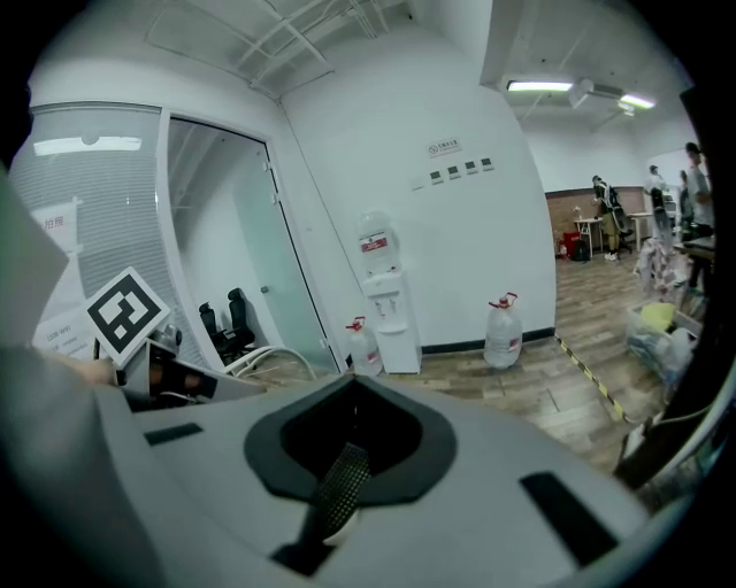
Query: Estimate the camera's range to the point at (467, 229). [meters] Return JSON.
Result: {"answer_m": 1.074}
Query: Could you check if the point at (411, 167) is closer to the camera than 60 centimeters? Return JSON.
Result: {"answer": false}
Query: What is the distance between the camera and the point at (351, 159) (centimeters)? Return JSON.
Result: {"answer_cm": 118.8}
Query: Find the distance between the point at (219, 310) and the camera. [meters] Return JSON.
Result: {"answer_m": 2.682}
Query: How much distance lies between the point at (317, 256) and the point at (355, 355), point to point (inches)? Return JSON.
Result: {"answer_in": 35.2}
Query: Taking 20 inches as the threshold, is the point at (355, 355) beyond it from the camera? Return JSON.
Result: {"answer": true}
